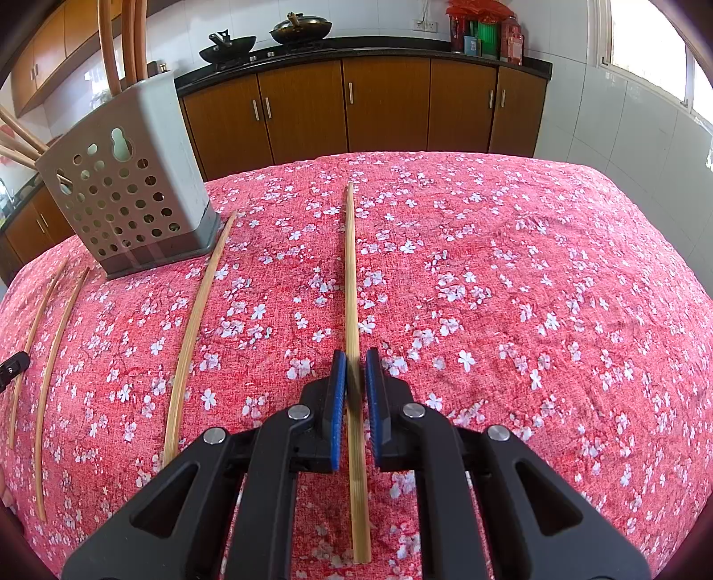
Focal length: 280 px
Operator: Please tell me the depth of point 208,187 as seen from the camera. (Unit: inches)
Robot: That's 10.8 inches.
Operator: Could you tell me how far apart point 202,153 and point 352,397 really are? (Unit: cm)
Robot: Straight line: 146.4 centimetres.
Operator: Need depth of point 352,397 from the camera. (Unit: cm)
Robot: Roughly 11.6 centimetres from the viewpoint.
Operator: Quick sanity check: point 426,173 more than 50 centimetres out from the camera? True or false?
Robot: False.
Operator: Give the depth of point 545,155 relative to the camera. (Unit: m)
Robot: Approximately 1.242 metres.
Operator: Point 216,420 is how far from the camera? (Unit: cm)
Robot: It's about 11.2 centimetres away.
